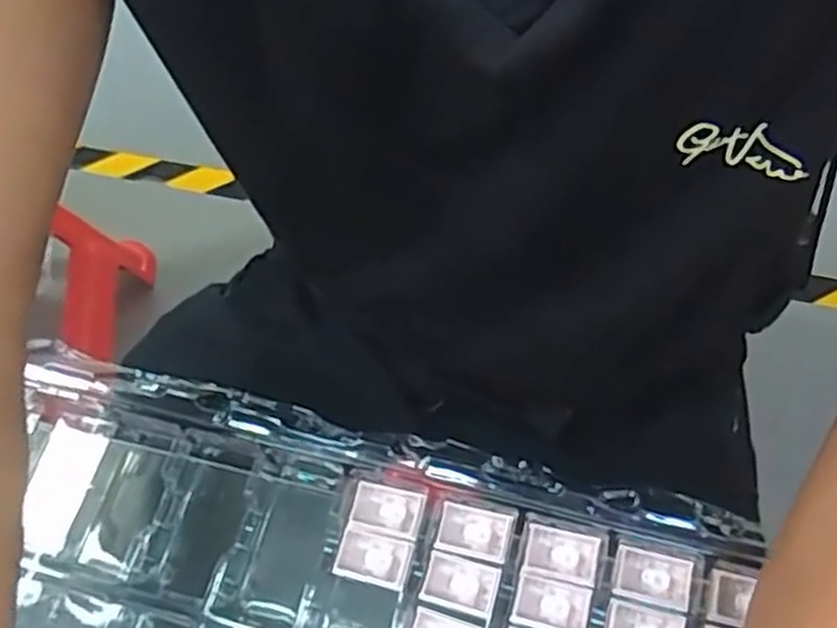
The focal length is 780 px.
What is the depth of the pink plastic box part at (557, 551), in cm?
36.4
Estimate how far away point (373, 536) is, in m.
0.368
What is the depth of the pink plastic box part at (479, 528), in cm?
37.1
